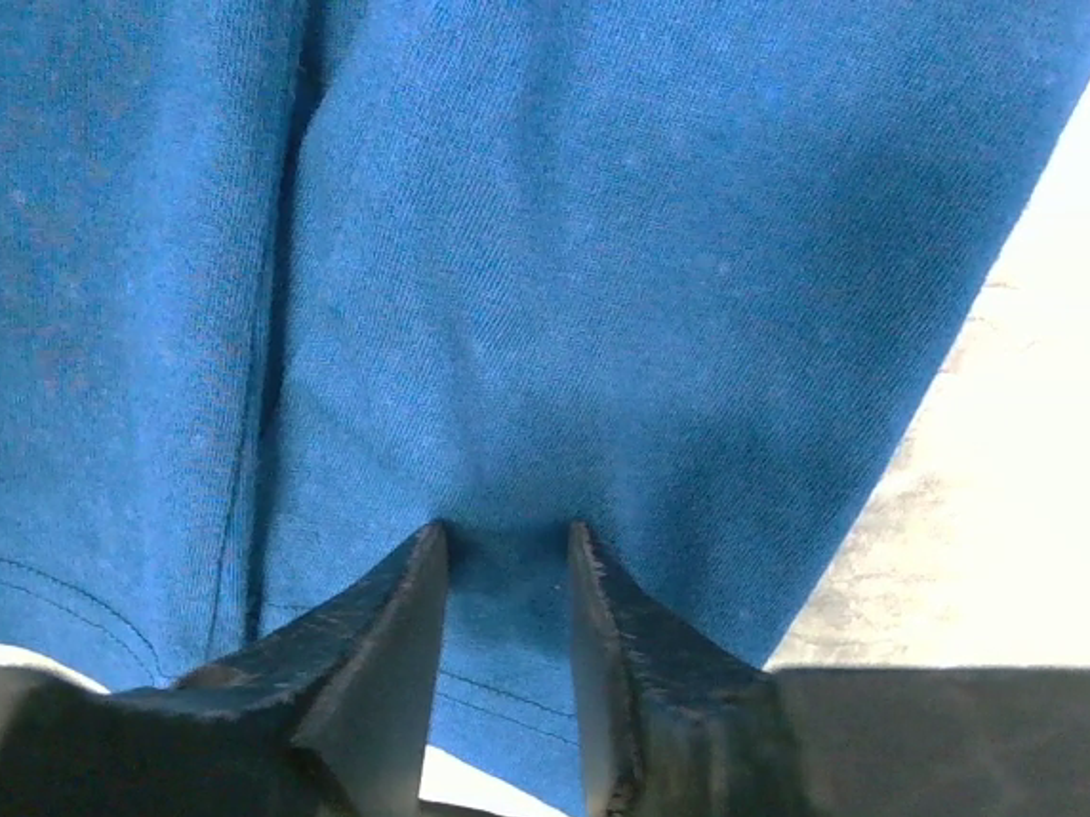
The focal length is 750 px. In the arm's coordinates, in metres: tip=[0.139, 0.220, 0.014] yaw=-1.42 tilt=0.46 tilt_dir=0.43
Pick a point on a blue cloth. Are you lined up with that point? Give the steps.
Blue cloth: at (284, 284)
Where the gripper would land: (505, 545)
Gap right in the picture ≈ -0.038 m
Gap up in the picture ≈ 0.052 m
Picture right, in the arm's axes = (cos(yaw), sin(yaw)) = (cos(-1.42), sin(-1.42)) = (0.150, -0.989)
Picture up, in the arm's axes = (-sin(yaw), cos(yaw)) = (0.989, 0.150)
Move = gap right × picture right + gap up × picture up = -0.038 × (0.150, -0.989) + 0.052 × (0.989, 0.150) = (0.046, 0.045) m
New position = tip + move = (0.139, 0.220) + (0.046, 0.045) = (0.185, 0.265) m
Distance to move = √(0.046² + 0.045²) = 0.064 m
Lined up (within 0.02 m)? 0.064 ≥ 0.02, so no
